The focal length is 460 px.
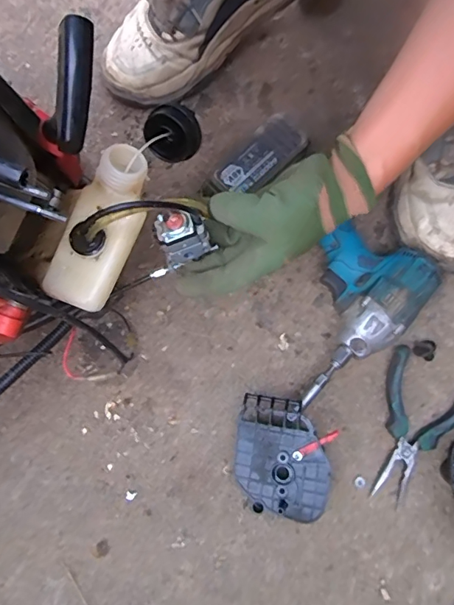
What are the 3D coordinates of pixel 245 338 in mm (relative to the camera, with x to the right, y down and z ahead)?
(19, 38, 498)

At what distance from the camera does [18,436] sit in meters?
0.478

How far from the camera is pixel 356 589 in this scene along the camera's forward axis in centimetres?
44.0

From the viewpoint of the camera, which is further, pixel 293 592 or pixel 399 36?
pixel 399 36

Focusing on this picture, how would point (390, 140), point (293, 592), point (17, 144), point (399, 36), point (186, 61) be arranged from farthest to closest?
point (399, 36), point (186, 61), point (293, 592), point (390, 140), point (17, 144)

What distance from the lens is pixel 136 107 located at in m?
0.545

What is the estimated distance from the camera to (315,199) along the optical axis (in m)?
0.342

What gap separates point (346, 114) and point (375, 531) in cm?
46.1

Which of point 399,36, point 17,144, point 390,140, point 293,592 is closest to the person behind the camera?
point 17,144

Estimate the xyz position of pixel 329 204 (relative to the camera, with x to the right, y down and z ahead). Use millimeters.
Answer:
(77, -74, 349)

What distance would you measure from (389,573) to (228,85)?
55.3 centimetres

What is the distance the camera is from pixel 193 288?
0.402 meters

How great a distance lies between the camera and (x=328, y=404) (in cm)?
47.9

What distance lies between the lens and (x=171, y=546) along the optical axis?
0.452 m

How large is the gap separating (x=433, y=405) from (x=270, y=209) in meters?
0.289

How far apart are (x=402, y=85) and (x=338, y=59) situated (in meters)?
0.283

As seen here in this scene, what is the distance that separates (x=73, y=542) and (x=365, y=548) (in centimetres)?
28.6

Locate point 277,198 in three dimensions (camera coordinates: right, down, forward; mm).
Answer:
(37, -76, 337)

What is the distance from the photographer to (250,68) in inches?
22.00

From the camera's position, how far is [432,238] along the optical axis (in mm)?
475

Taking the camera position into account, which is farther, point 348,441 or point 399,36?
point 399,36

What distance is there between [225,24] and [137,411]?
16.49 inches

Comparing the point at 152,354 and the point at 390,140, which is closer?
the point at 390,140
